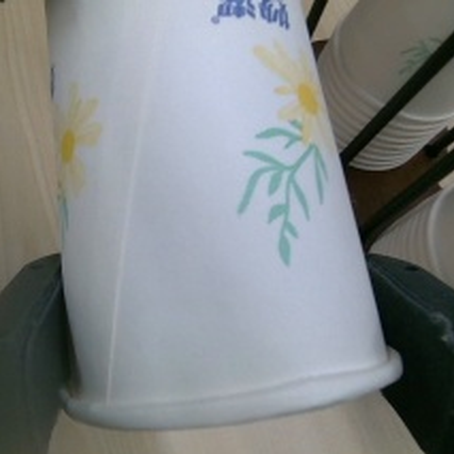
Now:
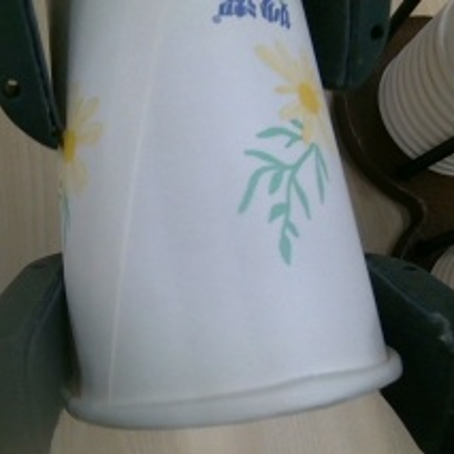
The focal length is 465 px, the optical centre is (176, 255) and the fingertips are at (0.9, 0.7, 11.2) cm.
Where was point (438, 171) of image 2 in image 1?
[358, 167]
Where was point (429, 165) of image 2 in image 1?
[349, 161]
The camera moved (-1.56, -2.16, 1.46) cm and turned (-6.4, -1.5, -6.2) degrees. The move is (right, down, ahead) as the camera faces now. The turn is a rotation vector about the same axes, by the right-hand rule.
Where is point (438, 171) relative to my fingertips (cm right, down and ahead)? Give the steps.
Match in image 1: (358, 167)
Lens distortion: small
With the camera's turn undone = (358, 167) rotated by (6.4, 1.5, 6.2) degrees = (389, 132)
Shift in x = 389 - 438 = -49 px
Pixels from centre = 389 - 176 = 213 px
Depth = (focal length * move right - pixels from centre * move ahead) / shift = (465 * (-1.56) - 213 * 1.46) / (-49) = (-725.4 - 310.98) / (-49) = -1036.38 / (-49) = 21.2 cm
Right of the camera = (x - centre x) * depth / focal length = (438 - 176) * 21.2 / 465 = 11.9 cm
Down from the camera = (y - centre y) * depth / focal length = (171 - 255) * 21.2 / 465 = -3.8 cm
Offset = (right, down, depth) - fingertips = (11.9, -3.8, 21.2) - (0.9, 0.7, 11.2) = (11.0, -4.5, 10.0) cm
Is that point where the fingertips would close? no
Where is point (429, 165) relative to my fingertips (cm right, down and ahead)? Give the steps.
Match in image 1: (349, 161)
Lens distortion: small
With the camera's turn undone = (349, 161) rotated by (6.4, 1.5, 6.2) degrees = (380, 125)
Shift in x = 380 - 429 = -49 px
Pixels from centre = 380 - 176 = 204 px
Depth = (focal length * move right - pixels from centre * move ahead) / shift = (465 * (-1.56) - 204 * 1.46) / (-49) = (-725.4 - 297.84) / (-49) = -1023.24 / (-49) = 20.9 cm
Right of the camera = (x - centre x) * depth / focal length = (429 - 176) * 20.9 / 465 = 11.4 cm
Down from the camera = (y - centre y) * depth / focal length = (165 - 255) * 20.9 / 465 = -4.0 cm
Offset = (right, down, depth) - fingertips = (11.4, -4.0, 20.9) - (0.9, 0.7, 11.2) = (10.5, -4.7, 9.7) cm
Is that point where the fingertips would close? no
